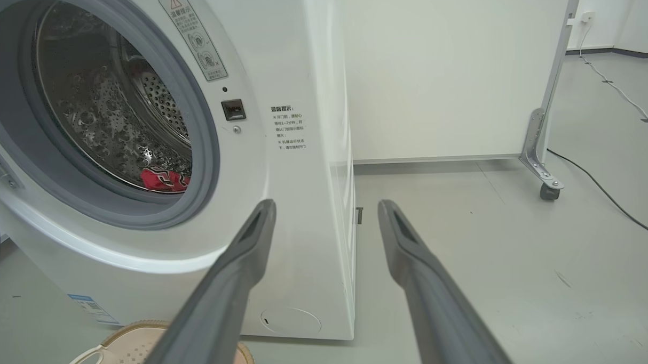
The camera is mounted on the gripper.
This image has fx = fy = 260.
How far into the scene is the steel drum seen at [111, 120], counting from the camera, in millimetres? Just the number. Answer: 559
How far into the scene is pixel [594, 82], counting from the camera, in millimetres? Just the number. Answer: 1618
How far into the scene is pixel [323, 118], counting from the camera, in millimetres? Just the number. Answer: 259
